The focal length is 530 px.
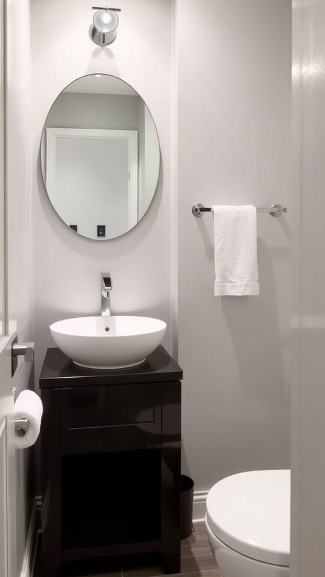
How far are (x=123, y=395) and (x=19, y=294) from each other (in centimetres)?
54

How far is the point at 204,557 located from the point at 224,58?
84.1 inches

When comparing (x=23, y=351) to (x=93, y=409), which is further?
(x=93, y=409)

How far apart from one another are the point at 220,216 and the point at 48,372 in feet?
3.24

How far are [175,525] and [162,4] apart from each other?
2237 millimetres

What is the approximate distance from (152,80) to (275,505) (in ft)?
6.07

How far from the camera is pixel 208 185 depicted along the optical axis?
241 cm

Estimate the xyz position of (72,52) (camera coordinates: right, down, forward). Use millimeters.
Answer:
(-402, -1053, 2355)

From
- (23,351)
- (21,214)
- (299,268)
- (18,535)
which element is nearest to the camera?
(299,268)

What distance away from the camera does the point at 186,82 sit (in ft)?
7.72

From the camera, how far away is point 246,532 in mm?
1479

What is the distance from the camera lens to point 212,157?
7.88ft

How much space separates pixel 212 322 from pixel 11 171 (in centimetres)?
121

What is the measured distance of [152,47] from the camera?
7.97ft

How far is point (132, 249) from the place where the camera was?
249cm

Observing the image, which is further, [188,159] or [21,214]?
[188,159]

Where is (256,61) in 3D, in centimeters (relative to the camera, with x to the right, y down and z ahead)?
(43, -104, 242)

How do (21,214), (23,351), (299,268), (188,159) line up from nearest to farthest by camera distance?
(299,268), (23,351), (21,214), (188,159)

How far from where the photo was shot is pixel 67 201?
7.90 ft

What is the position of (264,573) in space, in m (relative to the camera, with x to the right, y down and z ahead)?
(0.27, 0.74, 1.42)

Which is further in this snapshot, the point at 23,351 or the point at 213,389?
the point at 213,389

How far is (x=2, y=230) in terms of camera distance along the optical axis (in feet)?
3.64

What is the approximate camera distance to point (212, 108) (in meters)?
2.39
